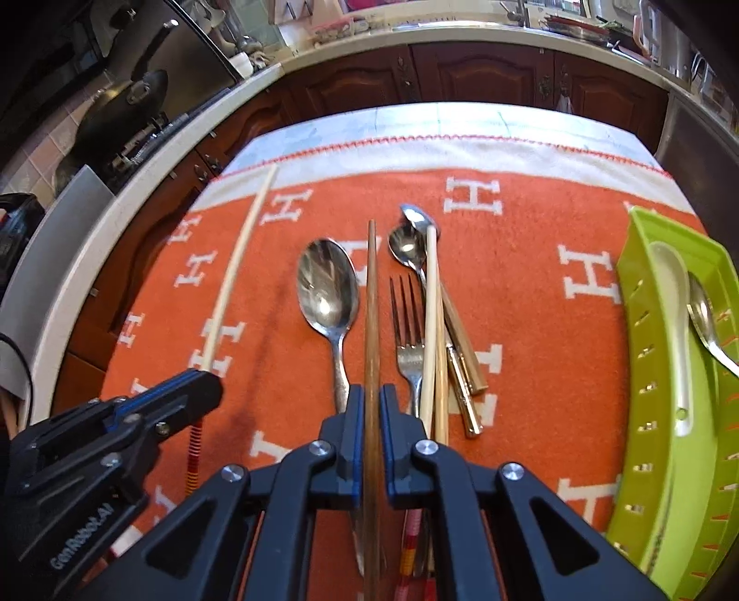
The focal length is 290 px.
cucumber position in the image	can't see any cucumber
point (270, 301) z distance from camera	19.9 cm
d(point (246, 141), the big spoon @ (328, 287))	57.0 cm
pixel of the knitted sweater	not in this picture
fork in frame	yep
